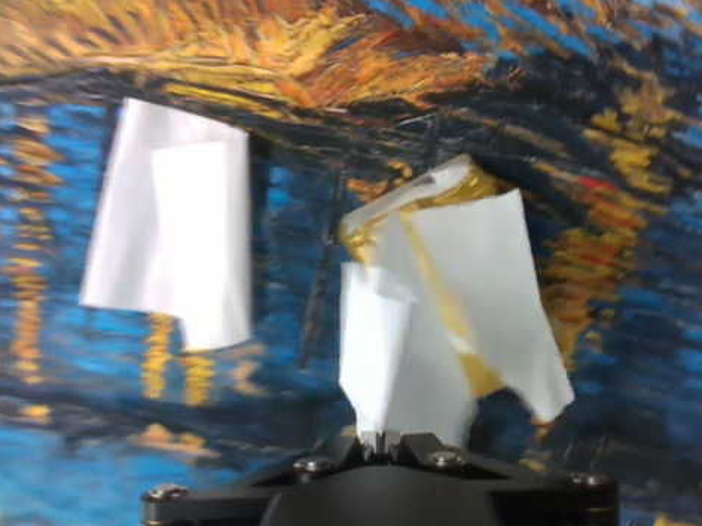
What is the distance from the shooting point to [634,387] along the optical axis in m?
0.449

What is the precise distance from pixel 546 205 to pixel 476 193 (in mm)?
71

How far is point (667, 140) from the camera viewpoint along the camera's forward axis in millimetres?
403

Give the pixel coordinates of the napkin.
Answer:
(424, 332)

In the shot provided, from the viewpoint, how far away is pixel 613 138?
0.406m

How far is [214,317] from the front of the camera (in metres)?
0.428

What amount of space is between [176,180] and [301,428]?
18.7 cm

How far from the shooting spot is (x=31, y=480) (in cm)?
48.7

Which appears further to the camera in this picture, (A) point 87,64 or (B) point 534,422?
(B) point 534,422

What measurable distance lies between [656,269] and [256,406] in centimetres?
28.1

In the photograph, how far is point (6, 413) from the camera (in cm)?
47.4

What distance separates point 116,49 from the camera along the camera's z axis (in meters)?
0.405

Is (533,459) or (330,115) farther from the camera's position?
(533,459)

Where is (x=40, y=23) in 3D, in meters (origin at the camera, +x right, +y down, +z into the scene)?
(-0.179, -0.139, 0.403)

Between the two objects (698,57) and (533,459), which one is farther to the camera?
(533,459)

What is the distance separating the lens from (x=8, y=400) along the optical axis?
471 mm

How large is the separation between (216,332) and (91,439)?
0.423ft

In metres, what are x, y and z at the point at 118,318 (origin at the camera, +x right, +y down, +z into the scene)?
(-0.152, 0.036, 0.452)
